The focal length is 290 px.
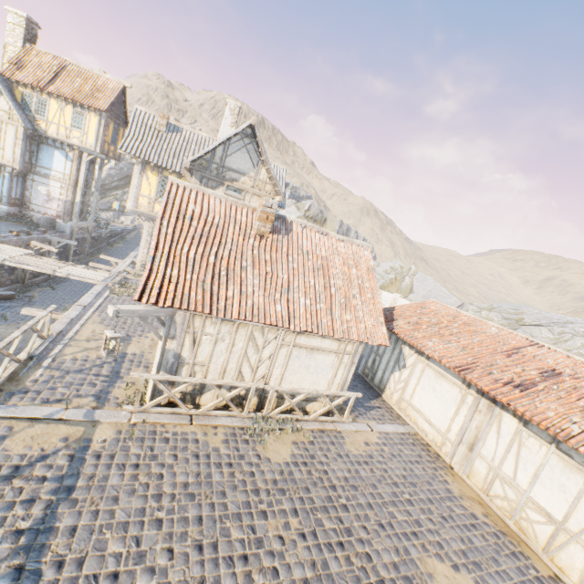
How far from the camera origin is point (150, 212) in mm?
17953

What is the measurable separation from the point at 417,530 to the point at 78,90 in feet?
105

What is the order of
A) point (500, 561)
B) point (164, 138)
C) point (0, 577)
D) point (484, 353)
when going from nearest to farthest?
point (0, 577)
point (500, 561)
point (484, 353)
point (164, 138)

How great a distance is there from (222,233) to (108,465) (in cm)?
632

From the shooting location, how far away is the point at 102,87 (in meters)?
22.8

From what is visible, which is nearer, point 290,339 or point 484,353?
point 290,339

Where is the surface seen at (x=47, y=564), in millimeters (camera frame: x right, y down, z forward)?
(-3527, 3935, 4219)

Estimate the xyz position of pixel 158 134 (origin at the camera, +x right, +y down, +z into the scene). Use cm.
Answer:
(-819, -964, 1789)

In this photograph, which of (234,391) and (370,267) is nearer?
(234,391)

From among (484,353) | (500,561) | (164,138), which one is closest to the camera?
(500,561)

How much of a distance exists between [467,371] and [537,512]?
3.54m

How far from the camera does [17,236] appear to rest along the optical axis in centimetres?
1888

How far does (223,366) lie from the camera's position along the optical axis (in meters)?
8.21

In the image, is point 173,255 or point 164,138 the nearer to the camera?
point 173,255

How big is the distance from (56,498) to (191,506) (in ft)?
7.52

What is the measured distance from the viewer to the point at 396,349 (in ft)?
41.7

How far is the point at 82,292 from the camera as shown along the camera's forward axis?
21969mm

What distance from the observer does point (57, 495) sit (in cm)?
513

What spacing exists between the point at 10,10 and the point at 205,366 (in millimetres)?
31709

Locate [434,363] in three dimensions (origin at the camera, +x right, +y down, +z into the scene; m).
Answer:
(5.30, 2.66, 10.84)

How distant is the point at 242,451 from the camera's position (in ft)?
24.3

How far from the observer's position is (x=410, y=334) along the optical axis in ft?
37.6

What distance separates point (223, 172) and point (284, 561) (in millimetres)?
14626
